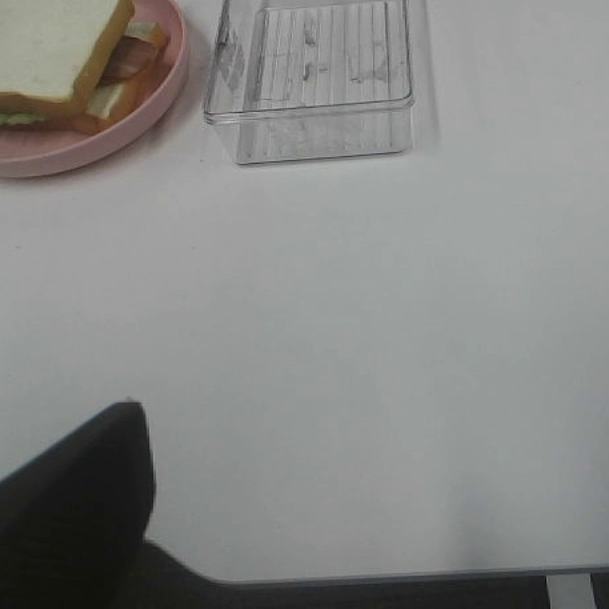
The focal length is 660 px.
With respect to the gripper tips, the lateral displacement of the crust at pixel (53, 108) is 20.8 cm left.
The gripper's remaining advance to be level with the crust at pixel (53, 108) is 35.2 cm.
